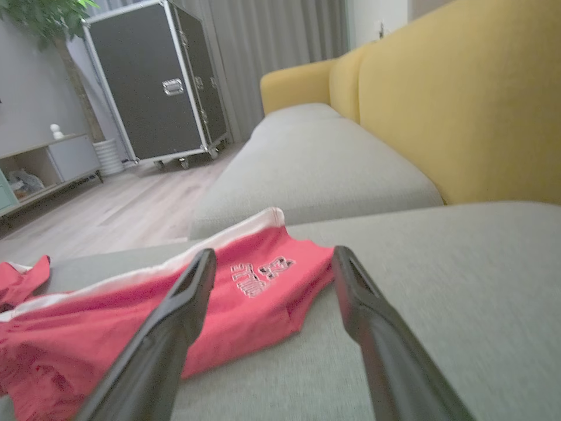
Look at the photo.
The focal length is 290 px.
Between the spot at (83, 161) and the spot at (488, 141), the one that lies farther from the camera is the spot at (83, 161).
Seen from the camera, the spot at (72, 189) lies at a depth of 9.4 ft.
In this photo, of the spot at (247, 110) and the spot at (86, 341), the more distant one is the spot at (247, 110).
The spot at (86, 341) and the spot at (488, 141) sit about 2.0 ft from each other.
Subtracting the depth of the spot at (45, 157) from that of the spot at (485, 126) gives -5.9 ft.
